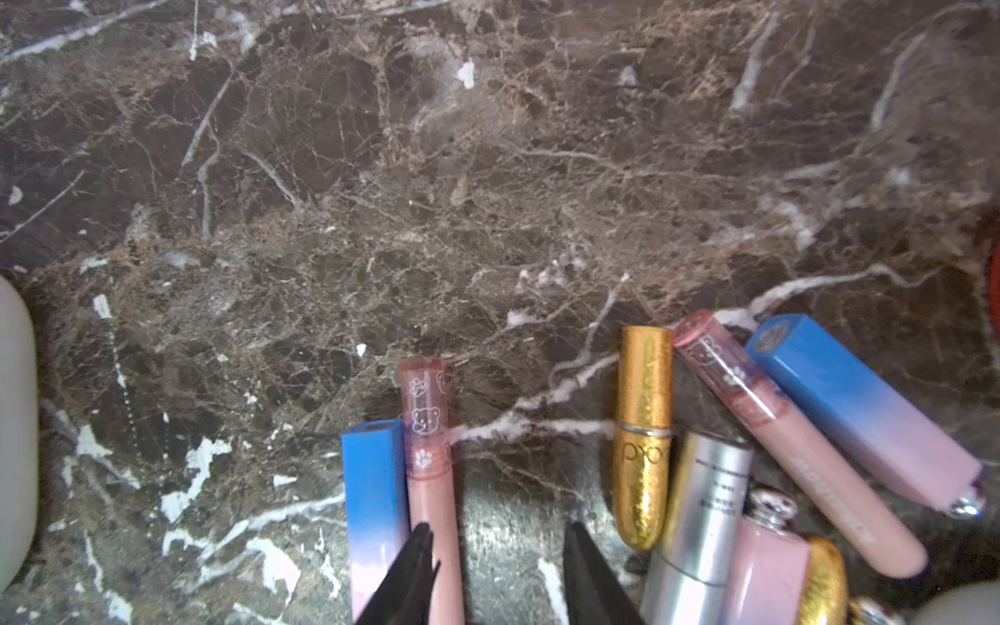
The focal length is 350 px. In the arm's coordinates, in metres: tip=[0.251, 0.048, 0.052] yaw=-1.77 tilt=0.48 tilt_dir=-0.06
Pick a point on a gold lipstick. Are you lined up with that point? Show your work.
Gold lipstick: at (640, 461)
Going straight down, the gripper lands at: (507, 449)
Error right in the image ≈ 0.047 m
Error up in the image ≈ 0.002 m
Image right, in the arm's axes = (cos(yaw), sin(yaw)) = (cos(-1.77), sin(-1.77)) = (-0.198, -0.980)
Image up, in the arm's axes = (-sin(yaw), cos(yaw)) = (0.980, -0.198)
Move = error right × image right + error up × image up = 0.047 × (-0.198, -0.980) + 0.002 × (0.980, -0.198) = (-0.007, -0.046) m
New position = tip + move = (0.251, 0.048) + (-0.007, -0.046) = (0.244, 0.002) m
Distance to move = √((-0.007)² + (-0.046)²) = 0.047 m
Lined up (within 0.02 m)? 0.047 ≥ 0.02, so no
